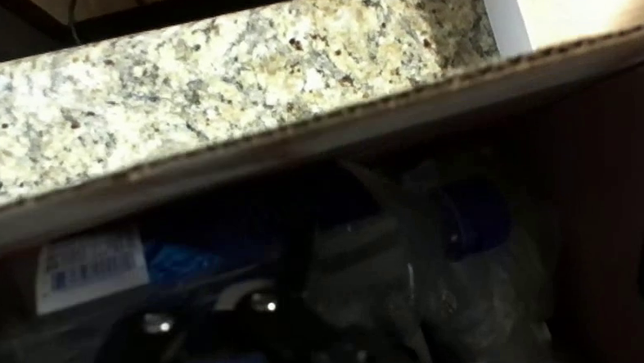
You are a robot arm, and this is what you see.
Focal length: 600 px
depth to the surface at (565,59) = 11 cm
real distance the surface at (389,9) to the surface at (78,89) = 19 cm
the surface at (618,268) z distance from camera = 22 cm
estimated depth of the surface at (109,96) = 37 cm
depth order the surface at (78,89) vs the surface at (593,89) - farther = the surface at (78,89)
